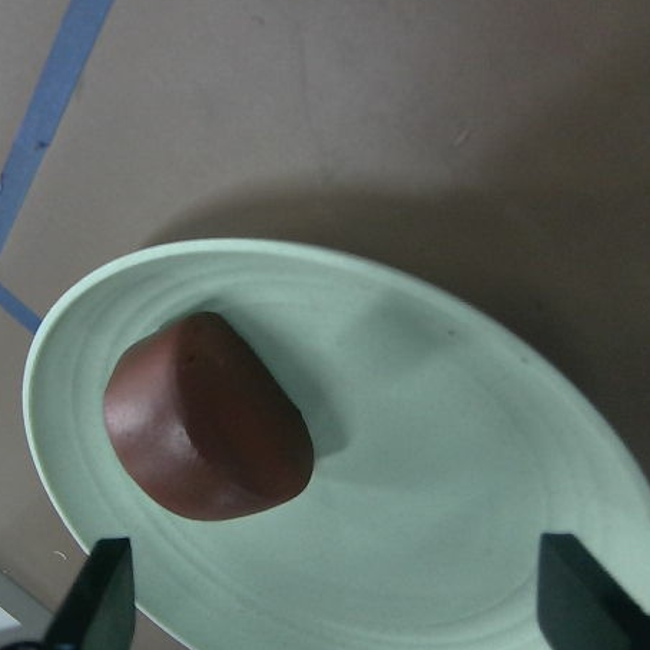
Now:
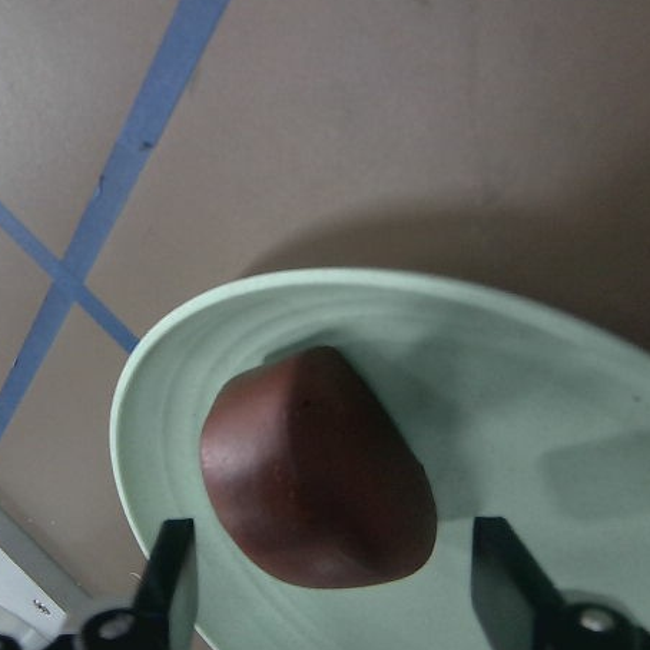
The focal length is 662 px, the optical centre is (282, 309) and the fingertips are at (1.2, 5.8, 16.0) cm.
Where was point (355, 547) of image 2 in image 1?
[244, 478]
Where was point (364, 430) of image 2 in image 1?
[243, 379]
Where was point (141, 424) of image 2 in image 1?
[51, 398]
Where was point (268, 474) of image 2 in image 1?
[162, 420]
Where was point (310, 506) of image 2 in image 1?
[202, 446]
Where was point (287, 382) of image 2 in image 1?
[174, 343]
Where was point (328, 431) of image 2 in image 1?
[212, 381]
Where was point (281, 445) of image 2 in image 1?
[171, 395]
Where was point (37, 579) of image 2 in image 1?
out of view
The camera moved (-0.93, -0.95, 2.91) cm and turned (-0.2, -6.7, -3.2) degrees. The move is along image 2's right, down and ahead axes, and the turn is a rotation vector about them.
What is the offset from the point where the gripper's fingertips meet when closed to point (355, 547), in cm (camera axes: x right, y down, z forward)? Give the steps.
In image 1: (244, 478)
Lens distortion: small
With the camera's turn undone = (244, 478) rotated by (0.2, 6.7, 3.2) degrees = (312, 475)
Disparity in y = 475 - 547 = -72 px
Pixels from centre = 475 - 309 = 166 px
Depth = (focal length · move down - pixels from centre · move ahead) / disparity = (662 · (-0.95) - 166 · 2.91) / (-72) = (-628.9 - 483.06) / (-72) = -1111.96 / (-72) = 15.4 cm
Right of the camera = (x - centre x) · depth / focal length = (355 - 282) · 15.4 / 662 = 1.7 cm
Down from the camera = (y - centre y) · depth / focal length = (547 - 309) · 15.4 / 662 = 5.5 cm
Offset = (right, down, depth) - fingertips = (1.7, 5.5, 15.4) - (1.2, 5.8, 16.0) = (0.5, -0.3, -0.6) cm
Between the fingers? yes
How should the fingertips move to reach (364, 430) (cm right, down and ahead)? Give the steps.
In image 1: (243, 379)
Lens distortion: small
With the camera's turn undone = (243, 379) rotated by (0.2, 6.7, 3.2) degrees = (317, 377)
Disparity in y = 377 - 430 = -53 px
Pixels from centre = 377 - 309 = 68 px
Depth = (focal length · move down - pixels from centre · move ahead) / disparity = (662 · (-0.95) - 68 · 2.91) / (-53) = (-628.9 - 197.88) / (-53) = -826.78 / (-53) = 15.6 cm
Right of the camera = (x - centre x) · depth / focal length = (364 - 282) · 15.6 / 662 = 1.9 cm
Down from the camera = (y - centre y) · depth / focal length = (430 - 309) · 15.6 / 662 = 2.9 cm
Offset = (right, down, depth) - fingertips = (1.9, 2.9, 15.6) - (1.2, 5.8, 16.0) = (0.7, -2.9, -0.4) cm
Between the fingers? no
